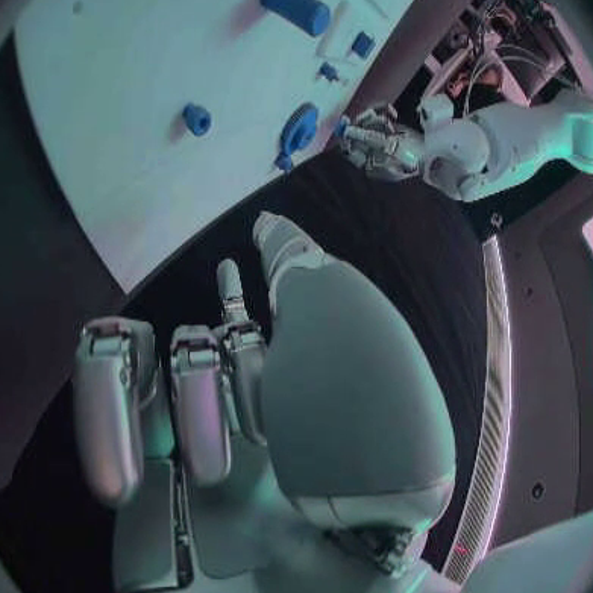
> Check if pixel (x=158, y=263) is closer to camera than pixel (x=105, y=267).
no
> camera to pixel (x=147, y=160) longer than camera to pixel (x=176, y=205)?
no
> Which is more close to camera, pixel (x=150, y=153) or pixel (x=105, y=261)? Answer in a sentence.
Of pixel (x=150, y=153) and pixel (x=105, y=261), nearest the camera position is pixel (x=150, y=153).
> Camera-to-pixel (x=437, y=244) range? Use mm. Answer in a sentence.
From the lens, pixel (x=437, y=244) is about 1246 mm away.
